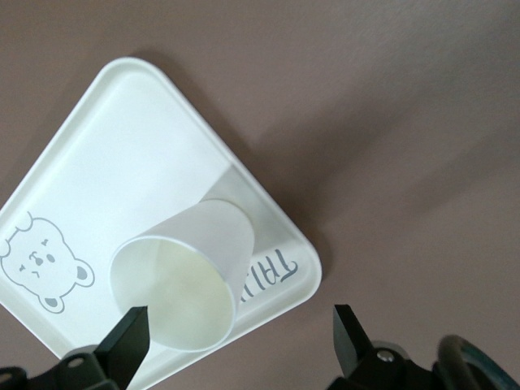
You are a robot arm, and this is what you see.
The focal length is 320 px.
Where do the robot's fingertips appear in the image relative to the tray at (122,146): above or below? The robot's fingertips appear below the tray at (122,146) in the image.
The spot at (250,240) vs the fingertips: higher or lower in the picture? In the picture, the spot at (250,240) appears higher than the fingertips.
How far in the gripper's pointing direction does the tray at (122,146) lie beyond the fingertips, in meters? The tray at (122,146): 0.088 m.
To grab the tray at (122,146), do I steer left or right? left
